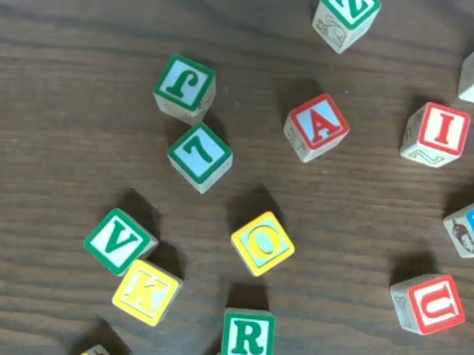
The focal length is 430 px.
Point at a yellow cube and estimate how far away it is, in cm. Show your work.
Position in the image: (261, 241)
Endpoints: (241, 258), (284, 230)
Apparent size = sqrt((284 - 241)**2 + (258 - 230)**2) = 51 px
True size ~ 3.1 cm
Depth = focal length * true size / apparent size = 430 * 3.1 / 51 = 26.1 cm
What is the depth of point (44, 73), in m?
0.29
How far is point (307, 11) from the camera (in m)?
0.31
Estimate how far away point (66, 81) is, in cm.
29.3
